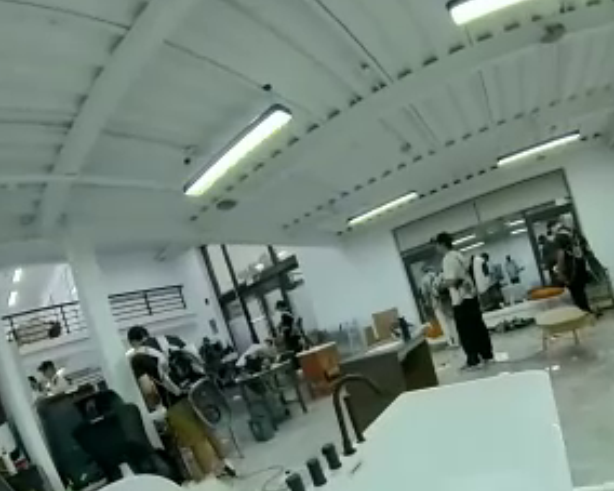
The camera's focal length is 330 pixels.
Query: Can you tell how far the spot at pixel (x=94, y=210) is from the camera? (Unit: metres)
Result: 2.97 m.
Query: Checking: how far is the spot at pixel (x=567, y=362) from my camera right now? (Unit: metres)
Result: 2.37 m.
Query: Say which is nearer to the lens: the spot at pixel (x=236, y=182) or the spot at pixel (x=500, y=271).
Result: The spot at pixel (x=236, y=182).
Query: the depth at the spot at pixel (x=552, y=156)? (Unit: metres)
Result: 4.37 m.
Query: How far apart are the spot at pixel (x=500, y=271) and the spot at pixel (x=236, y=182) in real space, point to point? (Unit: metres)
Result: 3.84 m.
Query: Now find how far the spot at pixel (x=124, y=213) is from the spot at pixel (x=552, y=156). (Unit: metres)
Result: 5.54 m.
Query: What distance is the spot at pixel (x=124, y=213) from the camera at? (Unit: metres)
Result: 3.25 m.
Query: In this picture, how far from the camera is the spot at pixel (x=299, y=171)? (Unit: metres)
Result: 3.82 m.
